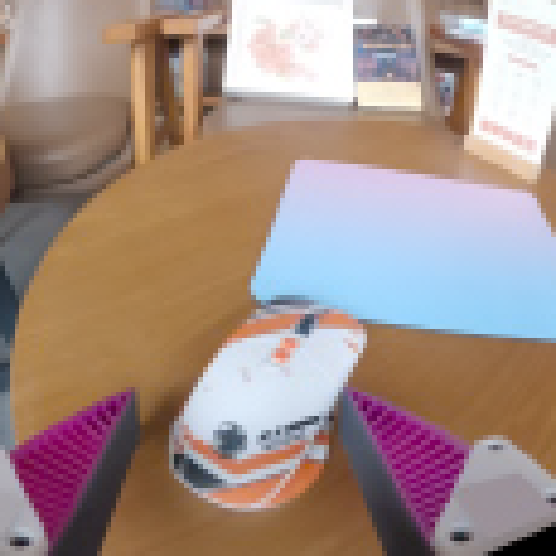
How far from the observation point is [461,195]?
379 mm

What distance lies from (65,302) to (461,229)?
0.312 meters

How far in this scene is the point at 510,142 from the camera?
432 millimetres

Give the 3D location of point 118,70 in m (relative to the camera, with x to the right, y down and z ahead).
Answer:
(-0.396, -0.517, 0.915)

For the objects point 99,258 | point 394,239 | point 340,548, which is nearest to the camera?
point 340,548

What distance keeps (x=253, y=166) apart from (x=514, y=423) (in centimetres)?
32.4

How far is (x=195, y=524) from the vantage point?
0.526 ft

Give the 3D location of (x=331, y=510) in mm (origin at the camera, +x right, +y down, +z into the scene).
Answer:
(26, 105, 169)

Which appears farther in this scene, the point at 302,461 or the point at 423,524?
the point at 302,461

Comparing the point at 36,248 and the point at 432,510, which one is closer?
the point at 432,510

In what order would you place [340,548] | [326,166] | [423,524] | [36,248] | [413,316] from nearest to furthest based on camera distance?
1. [423,524]
2. [340,548]
3. [413,316]
4. [326,166]
5. [36,248]

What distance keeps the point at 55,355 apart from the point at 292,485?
6.12 inches

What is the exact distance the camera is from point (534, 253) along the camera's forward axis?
31.3 centimetres

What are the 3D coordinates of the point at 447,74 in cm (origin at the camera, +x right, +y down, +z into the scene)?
(84.6, -95.6, 176.9)

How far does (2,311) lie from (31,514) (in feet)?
1.998

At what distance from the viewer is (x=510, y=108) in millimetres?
413

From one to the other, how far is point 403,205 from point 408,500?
305 mm

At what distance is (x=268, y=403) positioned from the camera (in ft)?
0.527

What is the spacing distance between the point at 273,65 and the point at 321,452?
0.864 metres

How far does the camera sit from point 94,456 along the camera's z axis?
0.352ft

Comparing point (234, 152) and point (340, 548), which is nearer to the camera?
point (340, 548)

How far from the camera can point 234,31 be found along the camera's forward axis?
2.718 ft

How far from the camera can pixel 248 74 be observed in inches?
33.25
